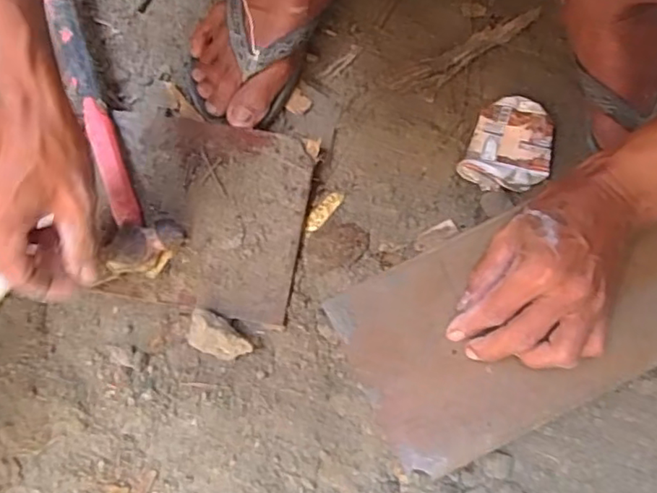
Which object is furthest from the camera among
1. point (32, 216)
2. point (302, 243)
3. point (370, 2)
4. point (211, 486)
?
point (370, 2)

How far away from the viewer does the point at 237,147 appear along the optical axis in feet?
1.733

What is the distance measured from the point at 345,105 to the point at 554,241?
257 mm

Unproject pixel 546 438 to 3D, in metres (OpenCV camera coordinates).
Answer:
(0.174, 0.153, 0.466)

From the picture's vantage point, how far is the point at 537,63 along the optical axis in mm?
551

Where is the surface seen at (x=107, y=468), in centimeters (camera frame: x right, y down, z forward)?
(-18.2, 18.2, 47.6)

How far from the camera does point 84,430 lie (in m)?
0.486

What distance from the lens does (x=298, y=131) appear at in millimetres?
559

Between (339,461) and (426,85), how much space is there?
0.350 meters

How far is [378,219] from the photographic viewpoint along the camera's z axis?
0.525 meters

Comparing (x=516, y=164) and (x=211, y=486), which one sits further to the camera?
(x=516, y=164)

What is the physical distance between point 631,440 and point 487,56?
36.2cm

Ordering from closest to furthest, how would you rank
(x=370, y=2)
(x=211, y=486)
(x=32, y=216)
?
(x=32, y=216), (x=211, y=486), (x=370, y=2)

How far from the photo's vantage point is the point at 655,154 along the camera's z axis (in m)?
0.383

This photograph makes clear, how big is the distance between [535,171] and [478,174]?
0.167ft

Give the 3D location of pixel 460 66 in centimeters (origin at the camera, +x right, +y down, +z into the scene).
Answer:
(12.7, -17.3, 55.9)

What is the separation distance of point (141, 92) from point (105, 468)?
0.349 m

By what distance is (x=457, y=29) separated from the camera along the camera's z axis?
578 mm

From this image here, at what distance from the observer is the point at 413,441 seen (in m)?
0.419

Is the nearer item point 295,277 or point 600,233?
point 600,233

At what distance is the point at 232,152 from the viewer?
527 millimetres

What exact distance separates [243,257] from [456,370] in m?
0.203

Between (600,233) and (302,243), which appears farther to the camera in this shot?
(302,243)
